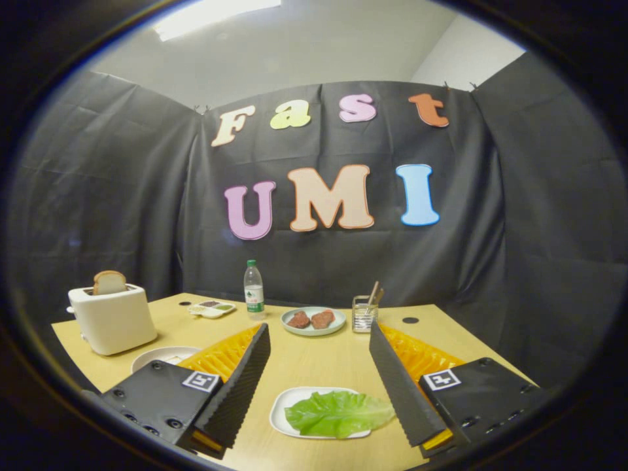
Now find how far the spot at pixel <338, 183> is from the small divided dish near <212, 308>. [inches] Leave out the unit.

33.4

From the camera's point of view, is the spot at pixel <277, 188> more than 33 inches away? Answer yes or no.

Yes.

depth check: the small divided dish near <212, 308> beyond the spot at pixel <174, 154>? Answer yes or no.

No.

What's the depth of the wooden table near <320, 357> in this frame, in inches? Leave out the unit.

17.7

depth from camera for the spot at pixel <338, 183>
[inches] Leave out the unit.

38.9

Depth to the spot at pixel <181, 337>, please. [inches] Leave out the unit.

19.9

What's the depth of the spot at pixel <278, 89> in this frame, in inches? Leave out the unit.

44.8

In three-dimensional space, how far apart are the spot at pixel <174, 154> and the wooden table near <320, 357>, in inches? Leave out the unit.

58.0

